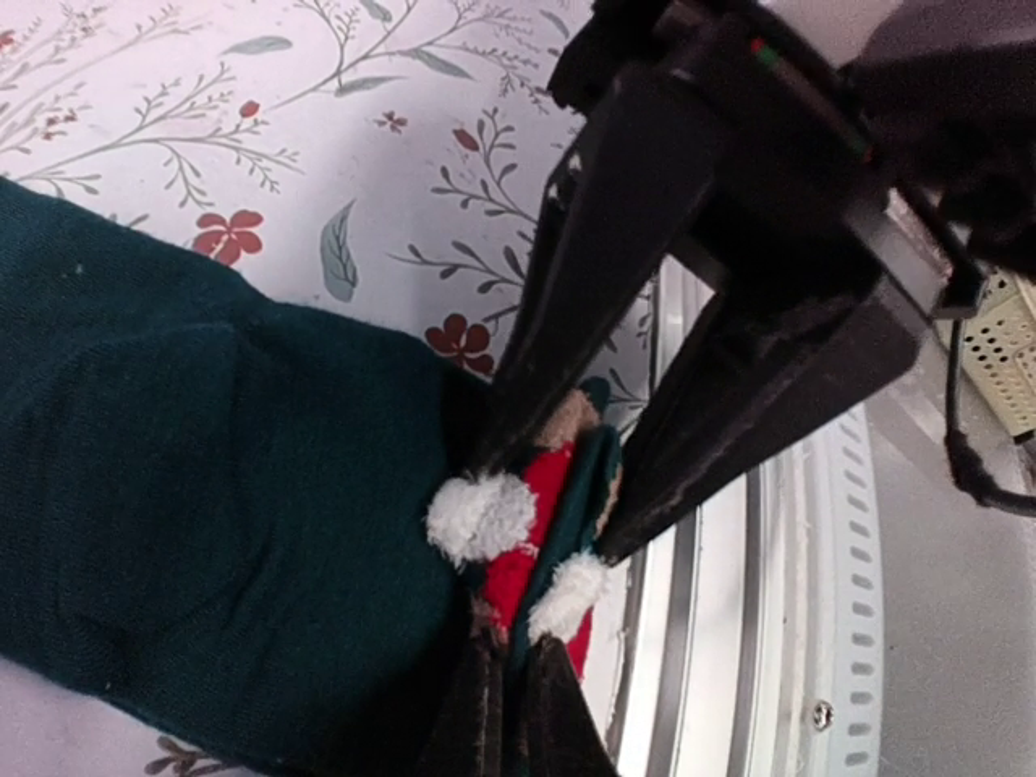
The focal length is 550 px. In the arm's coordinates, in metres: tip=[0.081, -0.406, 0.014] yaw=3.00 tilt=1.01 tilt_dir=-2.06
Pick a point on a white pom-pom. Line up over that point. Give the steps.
White pom-pom: at (580, 578)
Where the gripper would land: (486, 658)
Error right in the image: about 0.004 m
Error up in the image: about 0.014 m
Image right, in the arm's axes = (cos(yaw), sin(yaw)) = (cos(3.00), sin(3.00)) = (-0.990, 0.141)
Image up, in the arm's axes = (-sin(yaw), cos(yaw)) = (-0.141, -0.990)
Move = error right * image right + error up * image up = 0.004 * (-0.990, 0.141) + 0.014 * (-0.141, -0.990) = (-0.006, -0.013) m
Goal = tip + move = (0.081, -0.406) + (-0.006, -0.013) = (0.075, -0.419) m
Length of the move = sqrt((-0.006)^2 + (-0.013)^2) = 0.014 m
Lined up to begin with (within 0.02 m)? 0.014 < 0.02, so yes
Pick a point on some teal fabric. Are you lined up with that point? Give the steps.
Teal fabric: at (224, 457)
Where the gripper would land: (486, 658)
Error right in the image: about -0.056 m
Error up in the image: about 0.028 m
Image right, in the arm's axes = (cos(yaw), sin(yaw)) = (cos(3.00), sin(3.00)) = (-0.990, 0.141)
Image up, in the arm's axes = (-sin(yaw), cos(yaw)) = (-0.141, -0.990)
Move = error right * image right + error up * image up = -0.056 * (-0.990, 0.141) + 0.028 * (-0.141, -0.990) = (0.051, -0.036) m
Goal = tip + move = (0.081, -0.406) + (0.051, -0.036) = (0.132, -0.442) m
Length of the move = sqrt(0.051^2 + (-0.036)^2) = 0.062 m
Lined up (within 0.02 m)? 0.062 >= 0.02, so no
